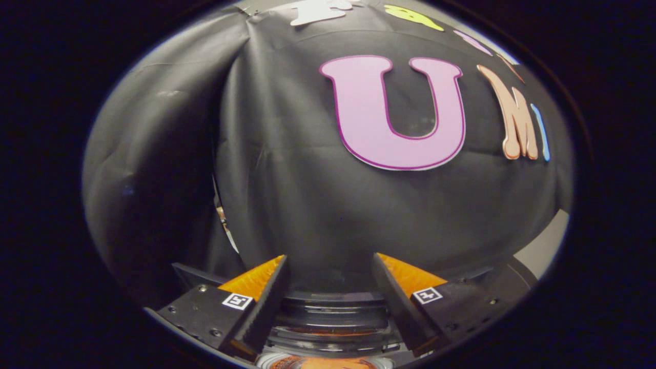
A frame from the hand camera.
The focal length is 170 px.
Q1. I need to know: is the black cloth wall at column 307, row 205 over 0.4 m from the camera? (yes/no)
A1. no

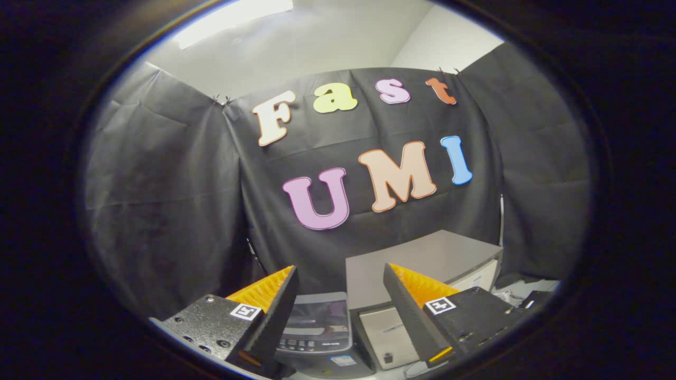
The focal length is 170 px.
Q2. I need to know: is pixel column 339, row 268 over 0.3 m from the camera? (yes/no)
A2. yes

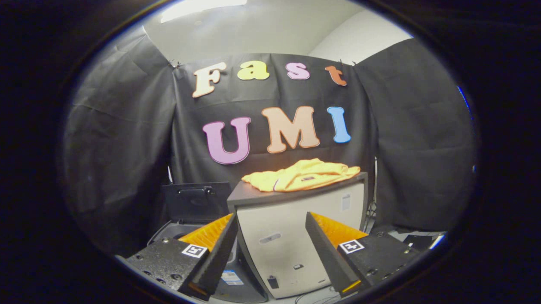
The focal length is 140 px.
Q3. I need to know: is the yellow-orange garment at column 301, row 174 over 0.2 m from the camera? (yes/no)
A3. yes

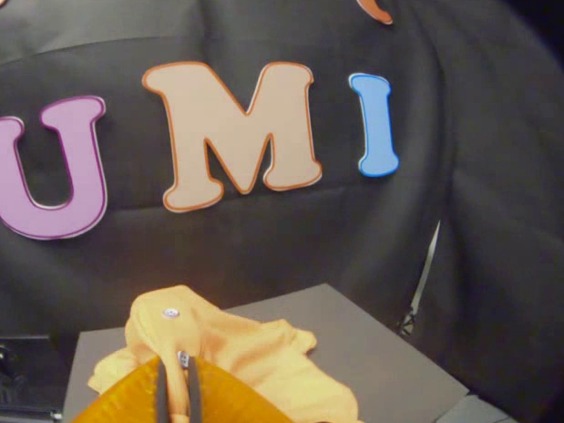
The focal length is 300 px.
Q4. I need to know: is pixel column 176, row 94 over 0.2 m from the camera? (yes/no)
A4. yes

